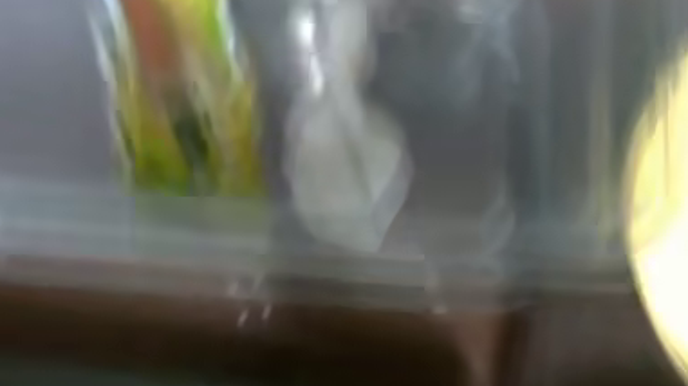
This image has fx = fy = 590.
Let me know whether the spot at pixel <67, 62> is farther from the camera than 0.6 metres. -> No.
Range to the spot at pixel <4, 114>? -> Approximately 0.244 metres.
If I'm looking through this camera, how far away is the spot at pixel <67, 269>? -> Approximately 0.233 metres.
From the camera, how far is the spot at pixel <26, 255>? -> Approximately 0.234 metres.
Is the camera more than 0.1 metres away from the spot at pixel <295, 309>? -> Yes.
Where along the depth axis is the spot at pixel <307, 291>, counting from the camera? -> Approximately 0.233 metres.
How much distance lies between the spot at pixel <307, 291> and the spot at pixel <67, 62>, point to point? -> Approximately 0.129 metres.
